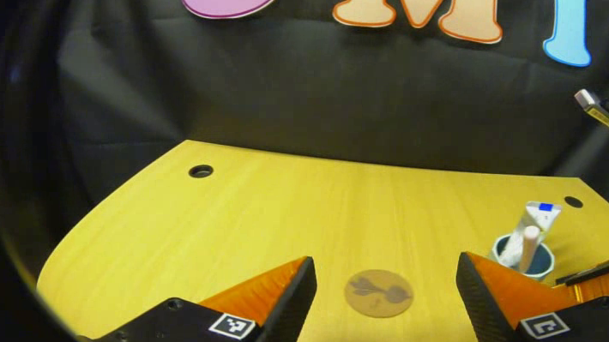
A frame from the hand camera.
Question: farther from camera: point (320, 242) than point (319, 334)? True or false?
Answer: true

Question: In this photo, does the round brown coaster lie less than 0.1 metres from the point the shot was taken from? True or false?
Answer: false

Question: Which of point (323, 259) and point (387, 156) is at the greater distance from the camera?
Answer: point (387, 156)

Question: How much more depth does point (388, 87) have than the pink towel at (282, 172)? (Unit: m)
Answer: not in view

